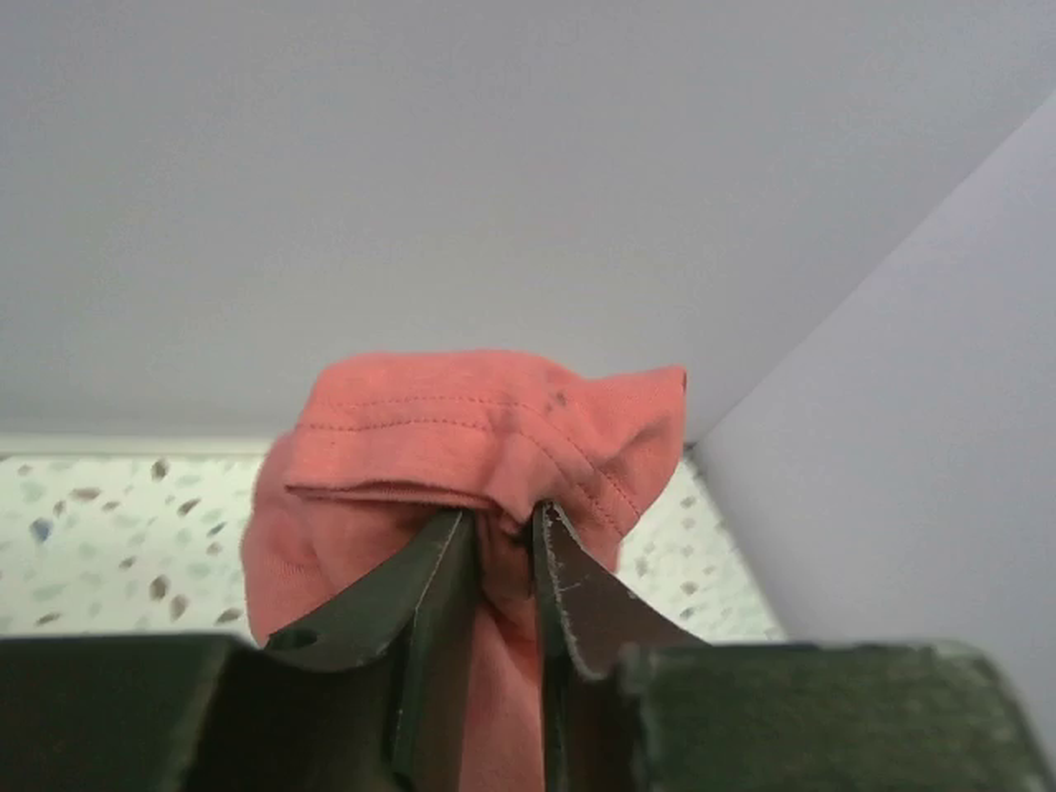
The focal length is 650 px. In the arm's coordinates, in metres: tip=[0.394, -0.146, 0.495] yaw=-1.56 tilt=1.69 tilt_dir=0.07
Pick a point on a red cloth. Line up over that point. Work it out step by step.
Red cloth: at (492, 433)
Spot straight below the gripper: (503, 507)
Gap right in the picture ≈ -0.011 m
Gap up in the picture ≈ 0.003 m
Picture right, in the arm's axes = (cos(yaw), sin(yaw)) = (cos(-1.56), sin(-1.56)) = (0.011, -1.000)
Picture up, in the arm's axes = (-sin(yaw), cos(yaw)) = (1.000, 0.011)
Move = gap right × picture right + gap up × picture up = -0.011 × (0.011, -1.000) + 0.003 × (1.000, 0.011) = (0.003, 0.011) m
Target = tip + move = (0.394, -0.146) + (0.003, 0.011) = (0.397, -0.135) m
Distance to move = √(0.003² + 0.011²) = 0.011 m
Lined up to begin with (within 0.02 m)? 0.011 < 0.02, so yes
